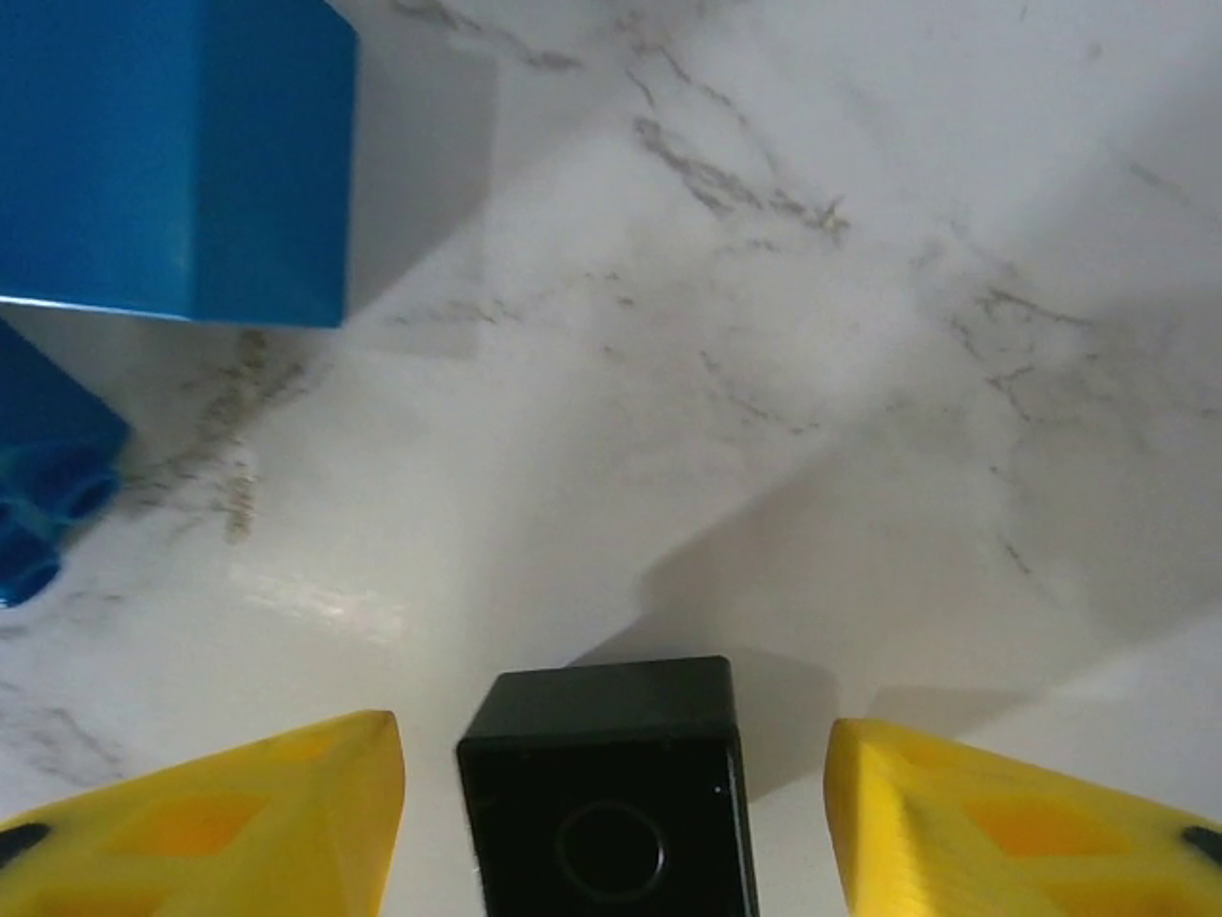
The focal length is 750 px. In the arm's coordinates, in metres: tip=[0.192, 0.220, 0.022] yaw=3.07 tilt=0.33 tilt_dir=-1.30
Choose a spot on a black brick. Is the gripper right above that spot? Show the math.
Black brick: pixel (606, 774)
Going straight down, the gripper lands at: (615, 754)
Gap right in the picture ≈ 0.000 m
Gap up in the picture ≈ 0.003 m
Picture right, in the arm's axes = (cos(yaw), sin(yaw)) = (cos(3.07), sin(3.07)) = (-0.997, 0.072)
Picture up, in the arm's axes = (-sin(yaw), cos(yaw)) = (-0.072, -0.997)
Move = gap right × picture right + gap up × picture up = 0.000 × (-0.997, 0.072) + 0.003 × (-0.072, -0.997) = (0.000, -0.003) m
Goal = tip + move = (0.192, 0.220) + (0.000, -0.003) = (0.192, 0.217) m
Length of the move = √(0.000² + (-0.003)²) = 0.003 m
Lined up (within 0.02 m)? 0.003 < 0.02, so yes
